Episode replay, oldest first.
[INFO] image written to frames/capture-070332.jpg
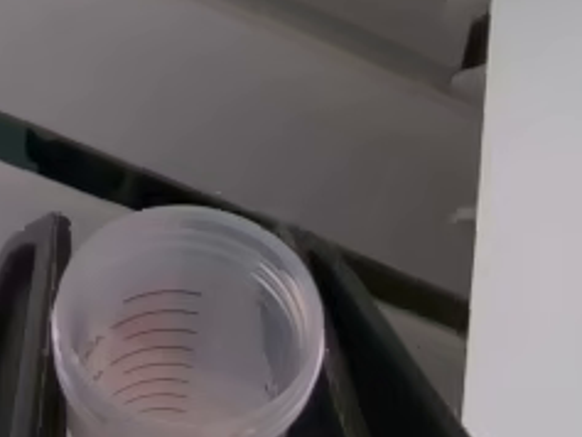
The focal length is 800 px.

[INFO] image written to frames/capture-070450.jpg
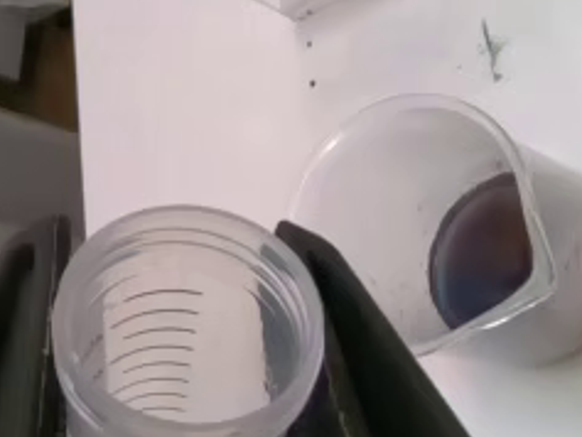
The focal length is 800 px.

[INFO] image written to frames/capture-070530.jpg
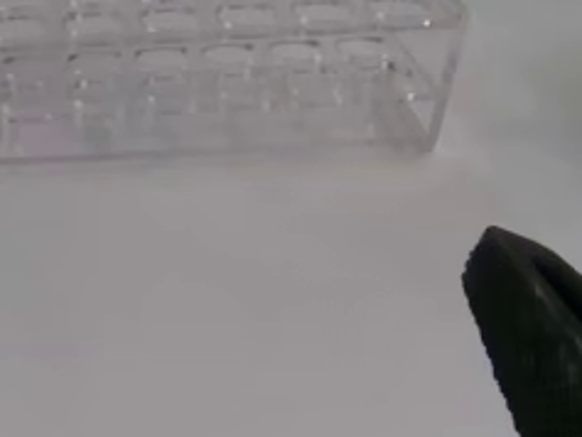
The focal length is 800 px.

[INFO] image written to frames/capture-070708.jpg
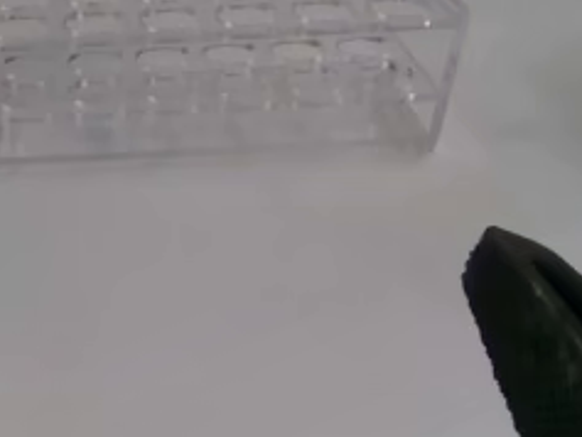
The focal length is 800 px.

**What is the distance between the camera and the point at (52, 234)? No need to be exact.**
Approx. 0.4m.

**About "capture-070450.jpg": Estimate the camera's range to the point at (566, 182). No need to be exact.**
Approx. 0.3m.

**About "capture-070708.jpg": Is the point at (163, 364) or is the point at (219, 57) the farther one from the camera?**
The point at (219, 57).

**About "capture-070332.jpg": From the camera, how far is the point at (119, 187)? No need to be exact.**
Approx. 1.6m.

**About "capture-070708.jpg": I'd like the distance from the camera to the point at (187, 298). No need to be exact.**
Approx. 0.3m.

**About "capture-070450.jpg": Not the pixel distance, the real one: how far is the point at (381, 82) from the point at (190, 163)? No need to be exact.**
Approx. 0.1m.

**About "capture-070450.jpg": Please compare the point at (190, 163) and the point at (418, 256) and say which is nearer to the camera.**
The point at (418, 256).

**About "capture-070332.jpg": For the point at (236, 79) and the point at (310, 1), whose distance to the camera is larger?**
The point at (310, 1).

